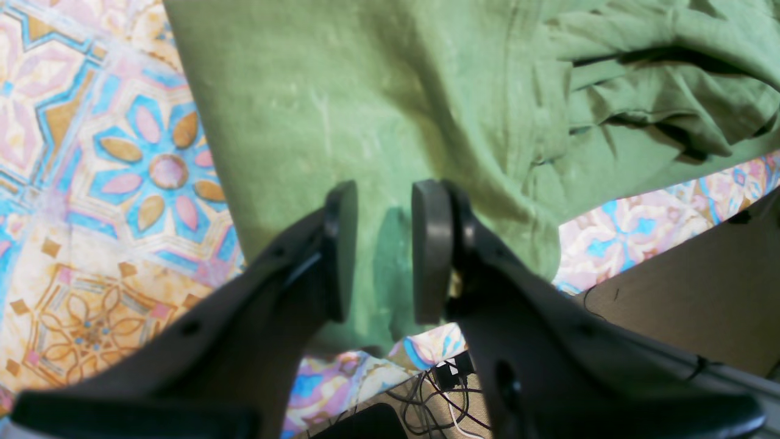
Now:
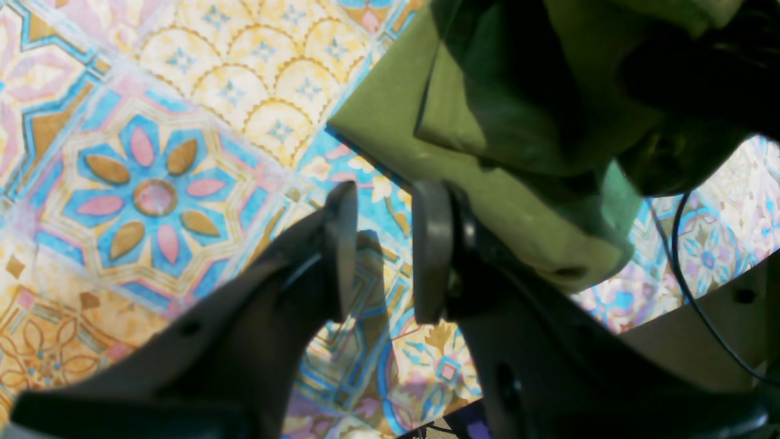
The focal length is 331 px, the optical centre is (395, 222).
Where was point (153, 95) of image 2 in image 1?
[149, 73]
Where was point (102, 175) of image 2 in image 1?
[118, 156]
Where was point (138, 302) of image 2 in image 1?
[169, 267]
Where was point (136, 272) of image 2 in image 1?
[163, 241]
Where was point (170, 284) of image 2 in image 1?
[195, 249]
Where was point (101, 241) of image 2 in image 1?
[128, 216]
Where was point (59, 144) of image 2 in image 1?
[74, 131]
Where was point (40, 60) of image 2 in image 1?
[43, 57]
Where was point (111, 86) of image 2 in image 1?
[111, 70]
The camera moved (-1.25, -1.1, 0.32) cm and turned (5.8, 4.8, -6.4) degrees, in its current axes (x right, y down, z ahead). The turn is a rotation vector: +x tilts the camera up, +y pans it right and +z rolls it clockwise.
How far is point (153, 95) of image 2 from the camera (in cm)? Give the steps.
Same point in image 1: (149, 73)
Lens distortion: small
Corrected for the turn = (149, 73) rotated by (-5.8, -4.8, 6.4) degrees = (133, 75)
Shift in x = 133 − 153 = -20 px
Pixels from centre = 133 − 395 = -262 px
Depth = (focal length × move right − pixels from centre × move ahead) / shift = (331 × (-1.25) − (-262) × 0.32) / (-20) = (-413.75 − (-83.84)) / (-20) = -329.91 / (-20) = 16.5 cm
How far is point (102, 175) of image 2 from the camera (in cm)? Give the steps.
Same point in image 1: (118, 156)
Lens distortion: small
Corrected for the turn = (118, 156) rotated by (-5.8, -4.8, 6.4) degrees = (82, 153)
Shift in y = 153 − 175 = -22 px
Pixels from centre = 153 − 222 = -69 px
Depth = (focal length × move down − pixels from centre × move ahead) / shift = (331 × (-1.1) − (-69) × 0.32) / (-22) = (-364.1 − (-22.08)) / (-22) = -342.02 / (-22) = 15.5 cm
